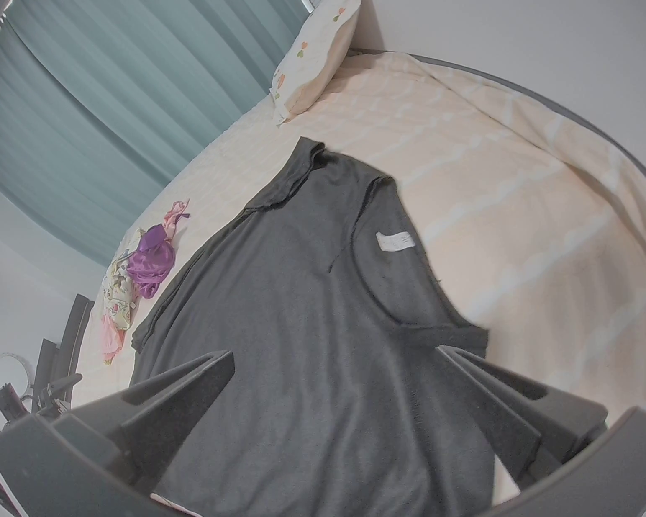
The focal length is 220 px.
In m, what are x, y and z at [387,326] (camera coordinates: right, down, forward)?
(0.050, 0.053, 0.162)

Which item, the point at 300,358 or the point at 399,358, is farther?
the point at 300,358

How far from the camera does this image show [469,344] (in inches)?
4.73

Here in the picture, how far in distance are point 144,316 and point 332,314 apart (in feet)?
1.709

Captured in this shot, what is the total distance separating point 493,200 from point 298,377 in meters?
0.239

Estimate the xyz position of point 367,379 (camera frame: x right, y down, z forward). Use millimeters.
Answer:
(33, 91, 150)

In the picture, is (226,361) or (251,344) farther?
(251,344)

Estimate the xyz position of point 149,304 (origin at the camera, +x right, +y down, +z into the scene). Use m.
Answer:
(-0.433, 0.121, 0.451)

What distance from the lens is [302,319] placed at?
207 millimetres

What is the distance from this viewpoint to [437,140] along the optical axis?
9.15 inches

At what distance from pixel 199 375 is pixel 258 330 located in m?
0.171

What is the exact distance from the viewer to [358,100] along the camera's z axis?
0.387 meters

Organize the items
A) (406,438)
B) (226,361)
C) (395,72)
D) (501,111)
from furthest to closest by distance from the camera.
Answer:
(395,72) → (501,111) → (406,438) → (226,361)

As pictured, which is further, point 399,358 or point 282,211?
point 282,211

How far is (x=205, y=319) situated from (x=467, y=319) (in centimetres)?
31.8

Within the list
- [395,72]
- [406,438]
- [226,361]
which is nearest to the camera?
[226,361]

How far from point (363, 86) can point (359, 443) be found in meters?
0.609

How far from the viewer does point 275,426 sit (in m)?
0.165

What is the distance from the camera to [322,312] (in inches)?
7.81

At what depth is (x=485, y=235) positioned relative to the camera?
0.504 ft

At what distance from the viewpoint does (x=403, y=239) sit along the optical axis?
191 millimetres

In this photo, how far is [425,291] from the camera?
0.157m

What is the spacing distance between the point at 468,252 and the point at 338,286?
0.387 feet
